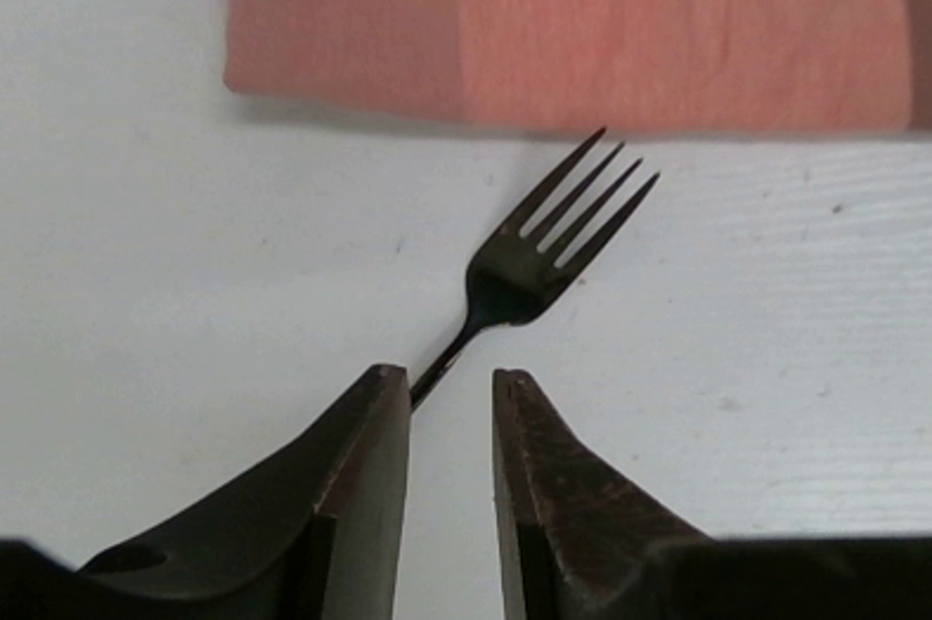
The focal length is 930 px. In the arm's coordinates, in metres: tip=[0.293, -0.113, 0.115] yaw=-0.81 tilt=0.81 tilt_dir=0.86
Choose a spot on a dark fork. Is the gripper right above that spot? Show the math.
Dark fork: at (516, 273)
Spot straight below the gripper: (496, 319)
Gap right in the picture ≈ 0.006 m
Gap up in the picture ≈ 0.012 m
Picture right, in the arm's axes = (cos(yaw), sin(yaw)) = (cos(-0.81), sin(-0.81)) = (0.689, -0.724)
Picture up, in the arm's axes = (-sin(yaw), cos(yaw)) = (0.724, 0.689)
Move = gap right × picture right + gap up × picture up = 0.006 × (0.689, -0.724) + 0.012 × (0.724, 0.689) = (0.013, 0.004) m
Goal = tip + move = (0.293, -0.113) + (0.013, 0.004) = (0.306, -0.109) m
Distance to move = √(0.013² + 0.004²) = 0.014 m
Lined up (within 0.02 m)? 0.014 < 0.02, so yes
